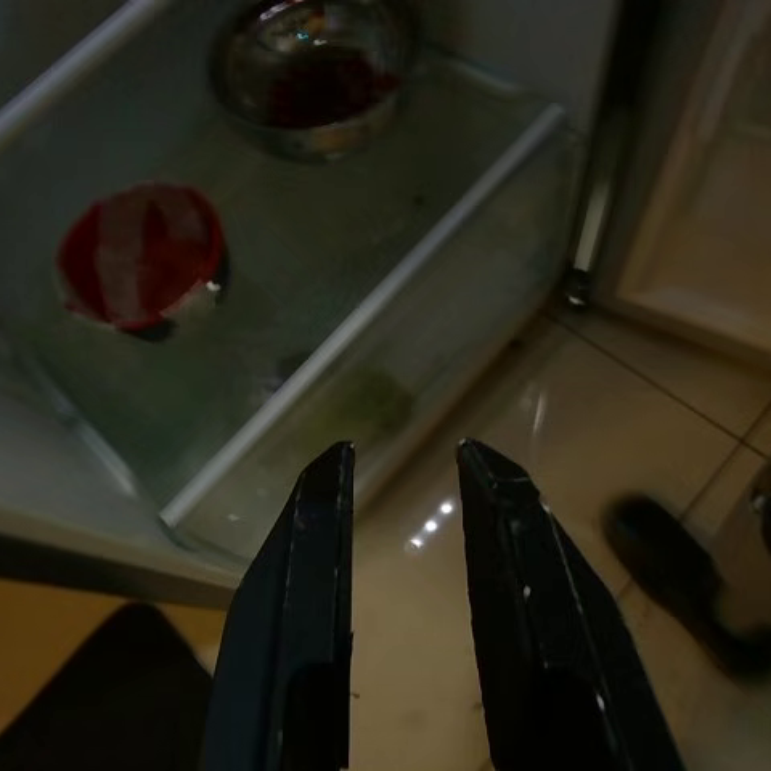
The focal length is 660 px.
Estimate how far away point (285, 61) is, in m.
0.536
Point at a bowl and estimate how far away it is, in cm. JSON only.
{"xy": [314, 73], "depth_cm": 54.2}
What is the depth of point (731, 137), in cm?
49.3
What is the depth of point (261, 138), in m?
0.532
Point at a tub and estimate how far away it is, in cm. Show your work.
Position in the image: (138, 259)
Opposite edges: (60, 278), (225, 243)
Span in the image = √((225 - 60)² + (278 - 243)²) = 169 px
True span ≈ 12.0 cm
Distance = focal length × true span / span in the image = 660 × 12.0 / 169 = 46.9 cm
